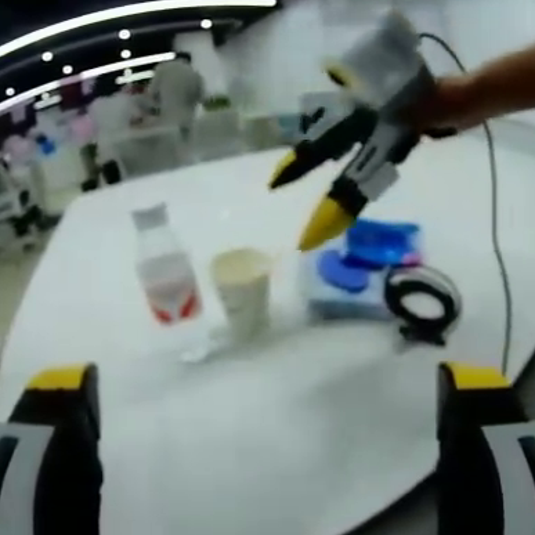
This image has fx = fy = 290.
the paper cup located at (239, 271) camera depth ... 31 cm
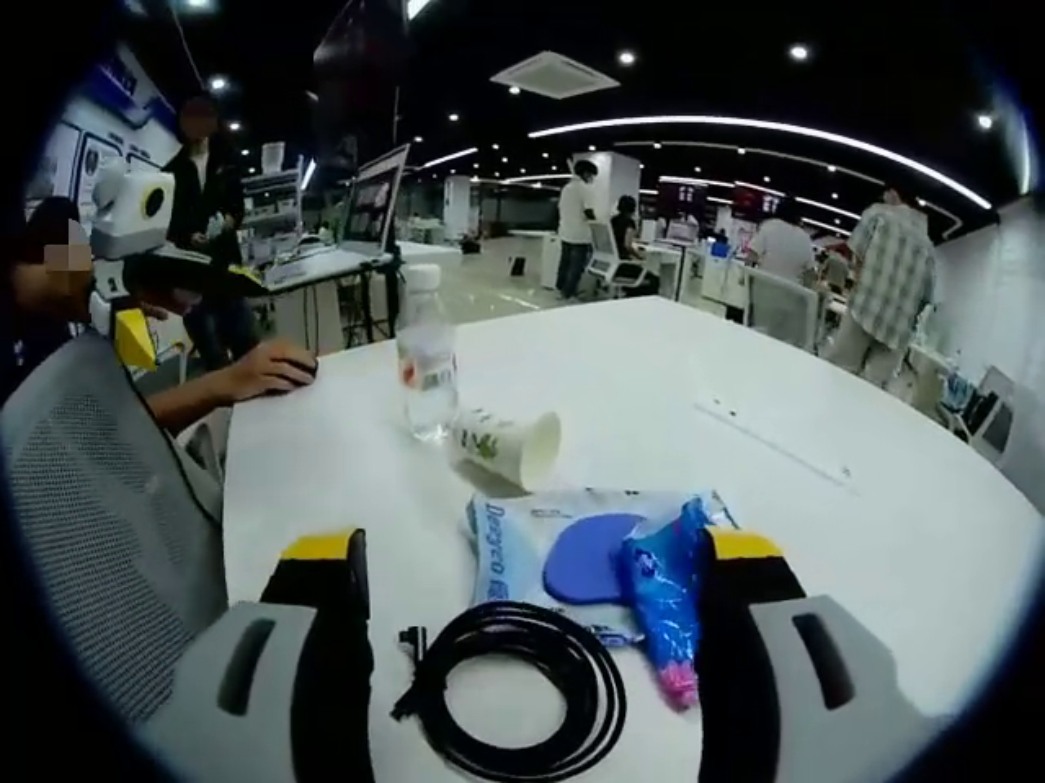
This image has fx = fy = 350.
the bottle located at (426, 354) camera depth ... 31 cm
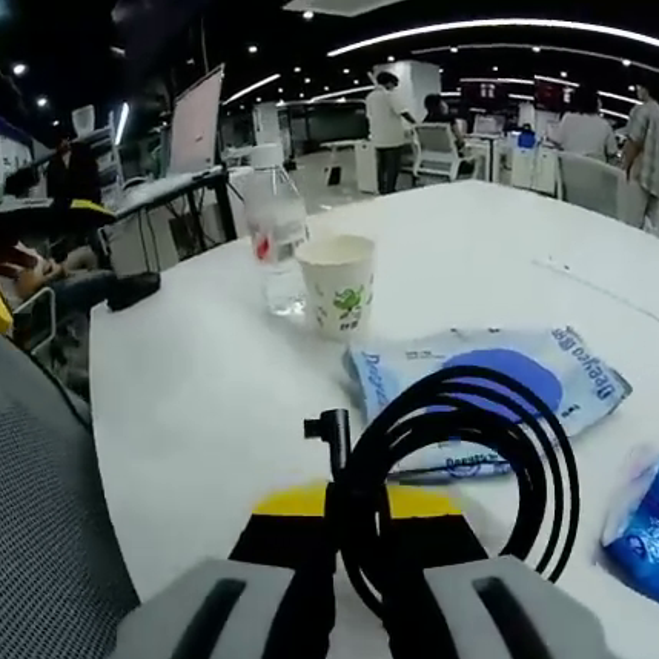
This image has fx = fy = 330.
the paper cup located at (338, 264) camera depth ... 25 cm
